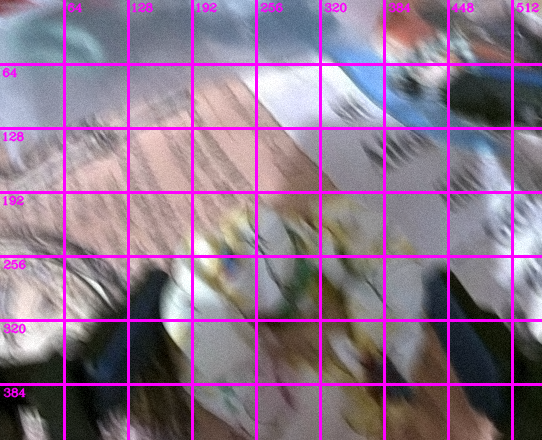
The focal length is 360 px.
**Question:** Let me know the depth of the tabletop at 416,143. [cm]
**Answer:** around 17.7 centimeters

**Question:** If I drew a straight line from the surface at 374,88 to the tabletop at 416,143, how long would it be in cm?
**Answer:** around 5.0 centimeters

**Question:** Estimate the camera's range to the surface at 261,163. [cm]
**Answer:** around 15.9 centimeters

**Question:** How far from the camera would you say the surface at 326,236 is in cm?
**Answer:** around 11.6 centimeters

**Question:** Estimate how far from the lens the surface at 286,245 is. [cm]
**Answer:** around 10.9 centimeters

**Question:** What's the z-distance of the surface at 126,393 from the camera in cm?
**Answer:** around 7.6 centimeters

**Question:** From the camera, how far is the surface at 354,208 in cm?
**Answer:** around 12.4 centimeters

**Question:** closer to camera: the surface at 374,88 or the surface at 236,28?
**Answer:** the surface at 236,28

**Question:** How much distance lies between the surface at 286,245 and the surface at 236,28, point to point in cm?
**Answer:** around 12.2 centimeters

